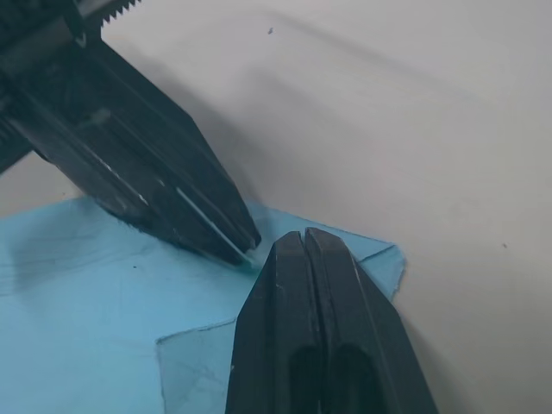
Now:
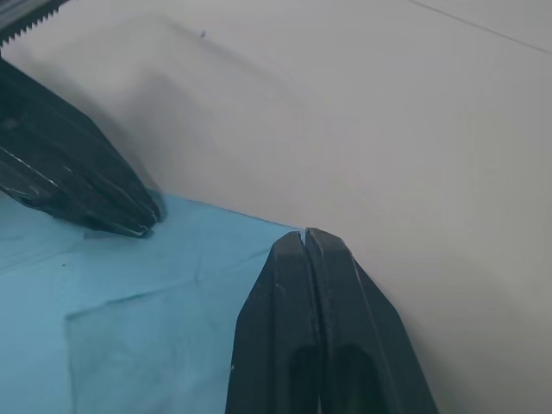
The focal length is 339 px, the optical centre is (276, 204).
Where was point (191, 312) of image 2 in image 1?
hidden
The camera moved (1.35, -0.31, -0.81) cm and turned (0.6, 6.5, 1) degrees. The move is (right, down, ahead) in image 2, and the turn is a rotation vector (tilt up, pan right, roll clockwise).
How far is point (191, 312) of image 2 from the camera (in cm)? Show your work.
Match in image 1: hidden, so can't triangulate
Depth by eye ≈ 9.2 cm
